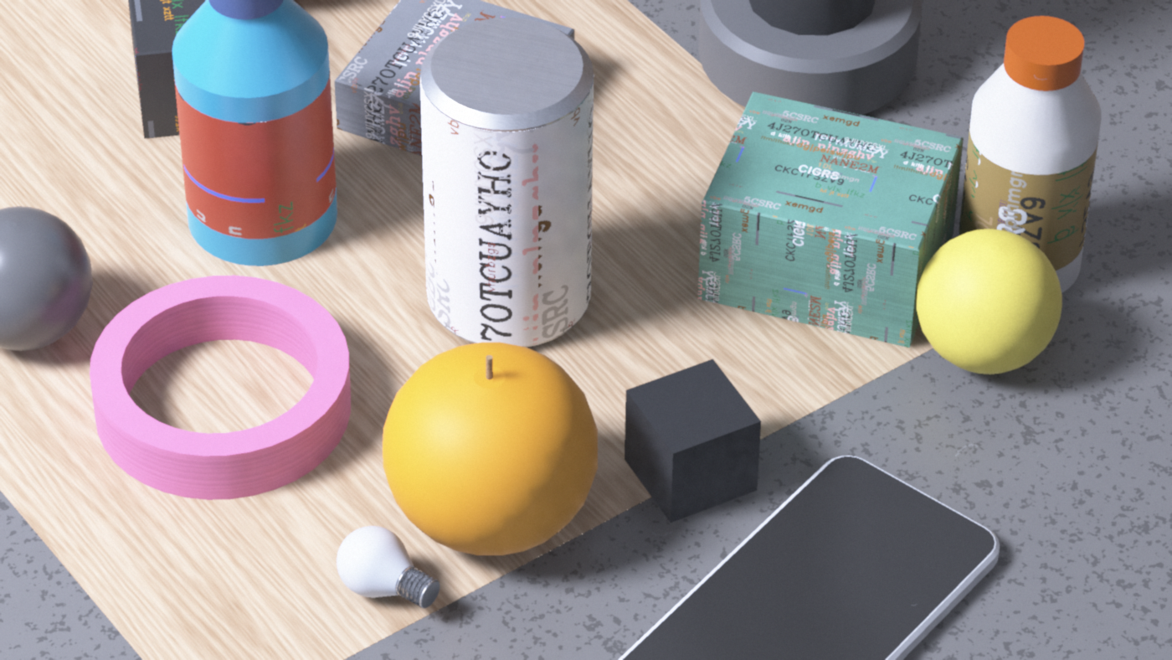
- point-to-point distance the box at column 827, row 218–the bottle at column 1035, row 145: 0.09 meters.
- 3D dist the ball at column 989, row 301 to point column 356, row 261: 0.26 meters.
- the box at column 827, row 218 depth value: 1.41 meters.
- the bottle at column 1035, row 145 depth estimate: 1.40 meters.
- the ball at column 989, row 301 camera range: 1.39 meters.
